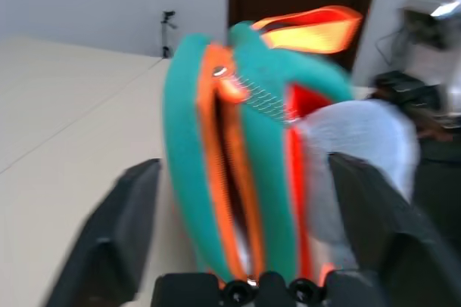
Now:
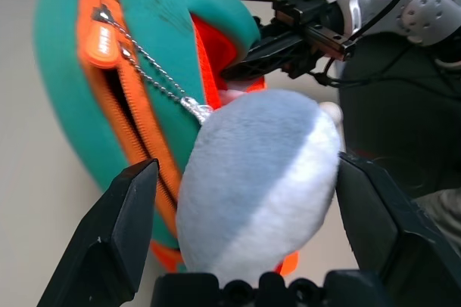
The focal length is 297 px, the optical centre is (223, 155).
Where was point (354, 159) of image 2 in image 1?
on the gripper
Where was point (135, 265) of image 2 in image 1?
on the gripper
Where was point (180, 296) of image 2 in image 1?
on the gripper
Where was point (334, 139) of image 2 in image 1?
moved
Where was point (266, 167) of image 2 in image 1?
hidden
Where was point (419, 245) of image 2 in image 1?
on the gripper
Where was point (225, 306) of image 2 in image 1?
on the gripper
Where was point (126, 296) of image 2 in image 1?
on the gripper
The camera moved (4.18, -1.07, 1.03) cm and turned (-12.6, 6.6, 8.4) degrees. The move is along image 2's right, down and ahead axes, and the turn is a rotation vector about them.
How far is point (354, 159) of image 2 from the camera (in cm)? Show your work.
Same point in image 1: it moves with the camera, so can't triangulate
Estimated depth: about 10.8 cm
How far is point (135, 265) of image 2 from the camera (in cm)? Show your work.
Same point in image 1: it moves with the camera, so can't triangulate
Estimated depth: about 9.2 cm
